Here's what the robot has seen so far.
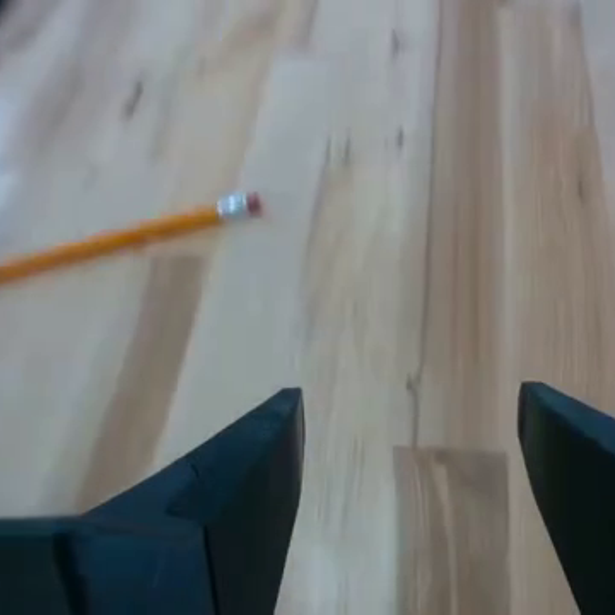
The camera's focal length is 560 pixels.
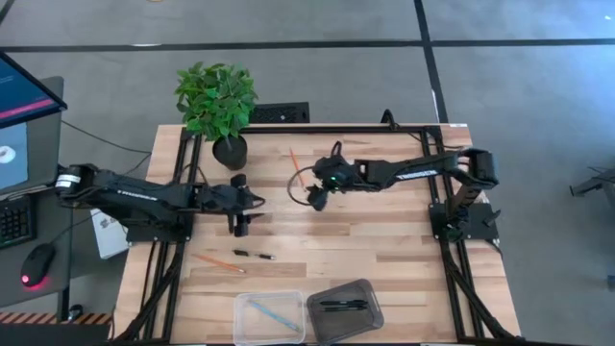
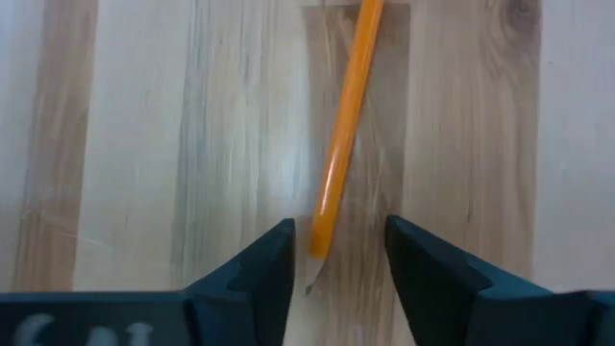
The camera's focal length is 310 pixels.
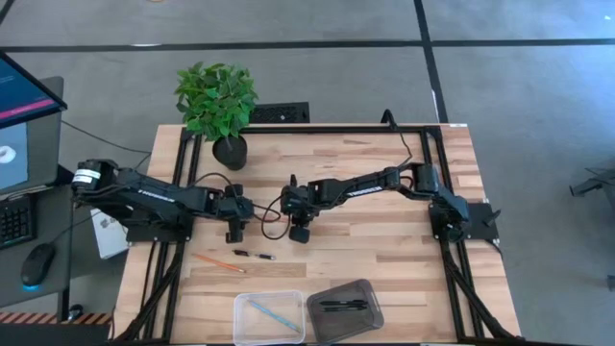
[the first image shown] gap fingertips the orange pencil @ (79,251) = 22 cm.
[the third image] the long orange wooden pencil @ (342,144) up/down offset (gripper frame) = 3 cm up.
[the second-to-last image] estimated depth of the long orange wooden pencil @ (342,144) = 11 cm.
